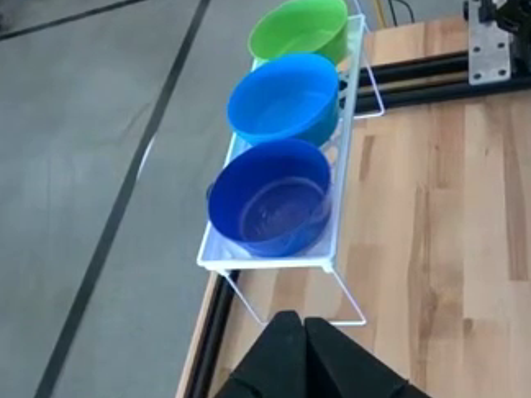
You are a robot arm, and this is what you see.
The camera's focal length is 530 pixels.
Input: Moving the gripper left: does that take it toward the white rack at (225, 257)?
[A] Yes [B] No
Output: [A] Yes
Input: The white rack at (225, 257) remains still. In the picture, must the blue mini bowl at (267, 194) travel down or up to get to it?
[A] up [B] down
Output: [B] down
